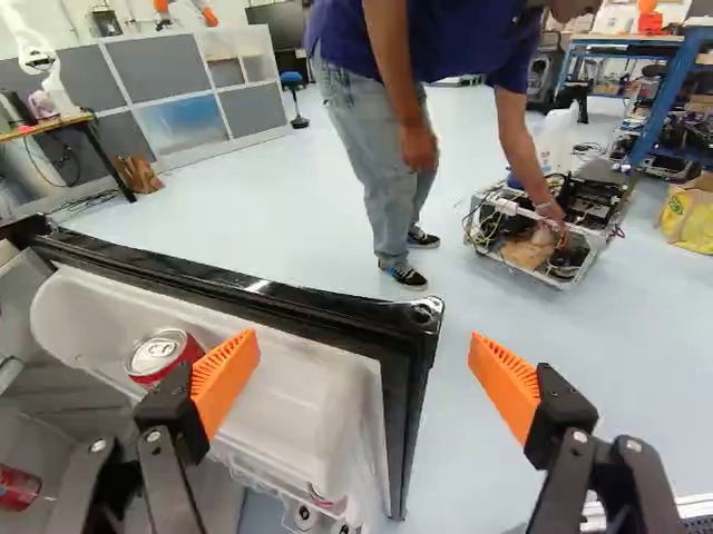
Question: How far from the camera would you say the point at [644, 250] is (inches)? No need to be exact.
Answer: Its depth is about 56 inches.

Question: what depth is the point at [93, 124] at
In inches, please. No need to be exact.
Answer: Maybe 87 inches.

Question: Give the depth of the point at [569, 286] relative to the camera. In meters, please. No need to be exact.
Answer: It's 1.13 meters away.

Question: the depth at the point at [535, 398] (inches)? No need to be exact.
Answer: Depth: 5 inches.

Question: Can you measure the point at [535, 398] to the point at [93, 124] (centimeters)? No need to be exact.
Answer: Straight line: 351 centimeters.

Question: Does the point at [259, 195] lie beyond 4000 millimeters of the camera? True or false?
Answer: False

